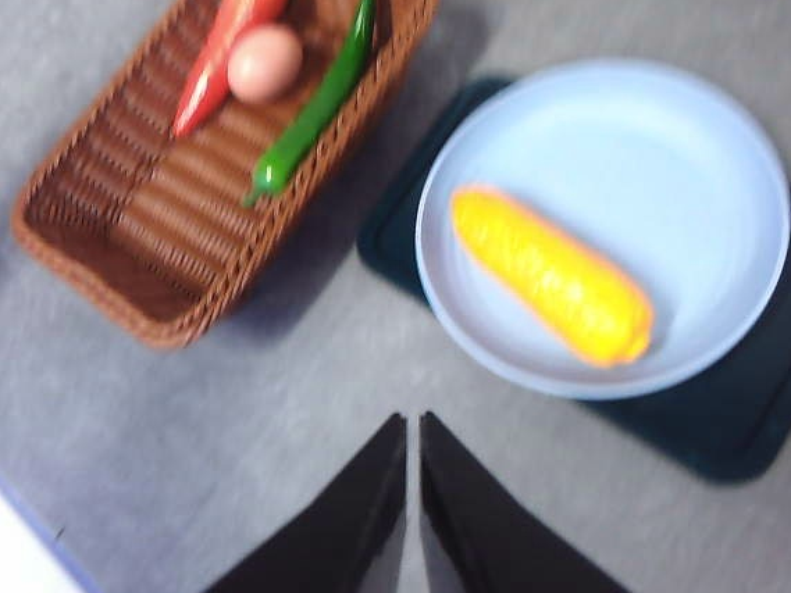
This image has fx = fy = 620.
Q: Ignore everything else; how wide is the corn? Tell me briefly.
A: 4.3cm wide.
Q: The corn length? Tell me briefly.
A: Roughly 13.7cm at its longest.
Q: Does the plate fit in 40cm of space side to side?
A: yes
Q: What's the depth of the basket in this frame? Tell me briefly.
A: Around 47.3cm.
